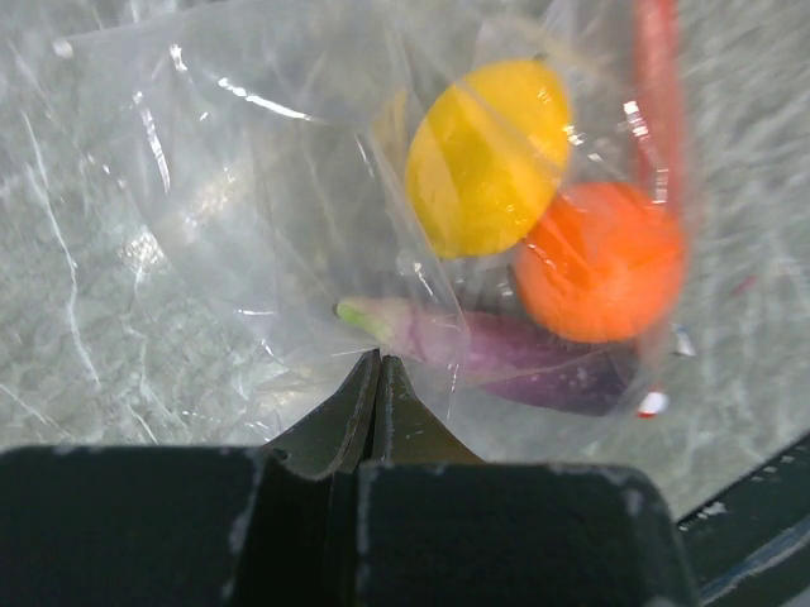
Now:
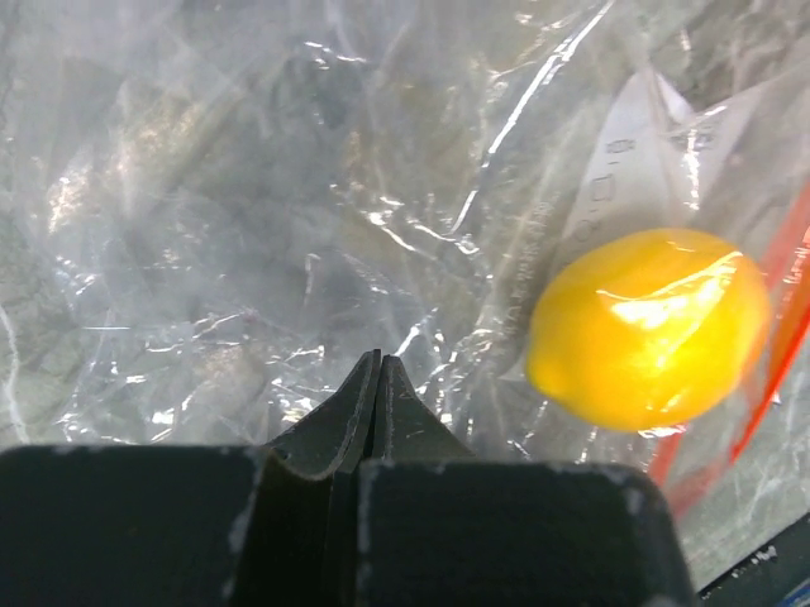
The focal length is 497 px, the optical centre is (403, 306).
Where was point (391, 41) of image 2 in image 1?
[310, 70]
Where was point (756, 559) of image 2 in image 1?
[703, 514]
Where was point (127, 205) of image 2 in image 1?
[143, 184]
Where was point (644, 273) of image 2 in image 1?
[483, 215]
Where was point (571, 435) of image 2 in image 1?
[489, 371]
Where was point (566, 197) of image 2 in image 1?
hidden
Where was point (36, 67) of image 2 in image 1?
[91, 101]
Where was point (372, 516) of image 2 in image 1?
on the gripper
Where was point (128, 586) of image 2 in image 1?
on the gripper
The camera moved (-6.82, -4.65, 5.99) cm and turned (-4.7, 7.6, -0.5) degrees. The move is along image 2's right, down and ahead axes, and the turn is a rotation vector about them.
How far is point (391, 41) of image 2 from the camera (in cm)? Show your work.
In image 1: (310, 70)
Lens distortion: small
With the camera's turn undone = (310, 70) rotated by (4.7, -7.6, 0.5) degrees = (236, 7)
Disparity in x = 236 - 391 = -155 px
Pixels from centre = 236 - 403 = -167 px
Depth = (focal length × move right - pixels from centre × move ahead) / disparity = (497 × (-6.82) - (-167) × 5.99) / (-155) = (-3389.54 - (-1000.33)) / (-155) = -2389.21 / (-155) = 15.4 cm
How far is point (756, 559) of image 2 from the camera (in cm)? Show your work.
In image 1: (703, 514)
Lens distortion: small
With the camera's turn undone = (703, 514) rotated by (4.7, -7.6, 0.5) degrees = (611, 458)
Disparity in x = 611 - 756 = -145 px
Pixels from centre = 611 - 403 = 208 px
Depth = (focal length × move right - pixels from centre × move ahead) / disparity = (497 × (-6.82) - 208 × 5.99) / (-145) = (-3389.54 - 1245.92) / (-145) = -4635.46 / (-145) = 32.0 cm
